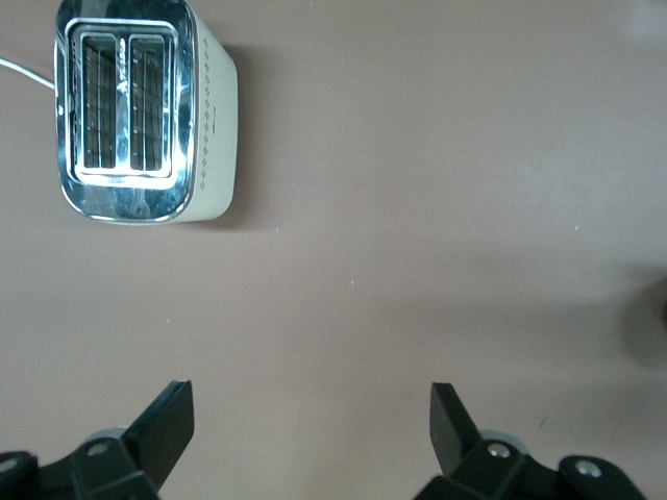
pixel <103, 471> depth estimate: 96 millimeters
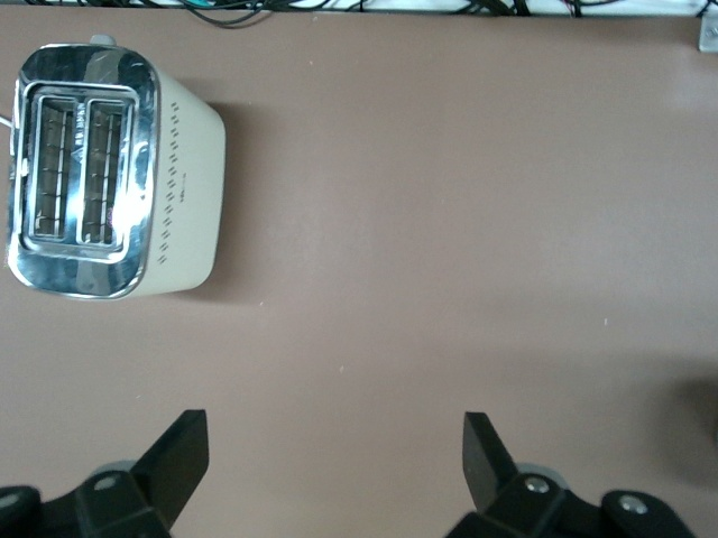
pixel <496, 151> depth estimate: 550 millimeters
